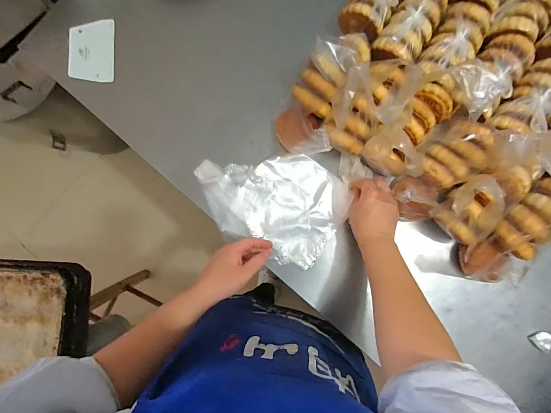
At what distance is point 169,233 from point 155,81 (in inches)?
35.59

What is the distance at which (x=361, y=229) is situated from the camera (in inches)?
19.93

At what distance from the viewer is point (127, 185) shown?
1.447 metres

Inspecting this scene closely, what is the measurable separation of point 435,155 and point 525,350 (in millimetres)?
372

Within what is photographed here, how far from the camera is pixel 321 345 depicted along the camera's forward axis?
465mm

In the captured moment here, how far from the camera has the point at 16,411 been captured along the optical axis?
0.277 m

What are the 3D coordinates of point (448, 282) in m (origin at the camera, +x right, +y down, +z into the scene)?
(0.305, 0.134, 0.559)

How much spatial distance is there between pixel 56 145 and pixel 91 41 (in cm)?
73.7

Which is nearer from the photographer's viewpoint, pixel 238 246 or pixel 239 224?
pixel 238 246

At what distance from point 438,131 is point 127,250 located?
4.356ft

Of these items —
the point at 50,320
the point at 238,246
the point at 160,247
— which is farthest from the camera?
the point at 160,247

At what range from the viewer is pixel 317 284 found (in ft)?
1.892

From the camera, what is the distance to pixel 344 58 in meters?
0.498

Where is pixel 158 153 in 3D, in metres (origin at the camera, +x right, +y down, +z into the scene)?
(-0.251, -0.114, 0.683)

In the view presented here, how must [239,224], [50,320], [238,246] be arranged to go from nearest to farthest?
[238,246], [239,224], [50,320]

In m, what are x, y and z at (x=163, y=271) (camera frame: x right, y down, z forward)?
(-0.499, 0.291, 1.410)

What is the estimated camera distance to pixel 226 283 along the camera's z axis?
459 millimetres

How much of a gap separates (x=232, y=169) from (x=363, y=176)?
0.243 m

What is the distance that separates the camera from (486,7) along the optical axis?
540mm

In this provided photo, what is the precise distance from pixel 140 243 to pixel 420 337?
1.302 m

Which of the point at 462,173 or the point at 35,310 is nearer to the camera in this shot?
the point at 462,173

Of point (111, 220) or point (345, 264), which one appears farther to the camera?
point (111, 220)

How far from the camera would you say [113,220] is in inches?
56.68
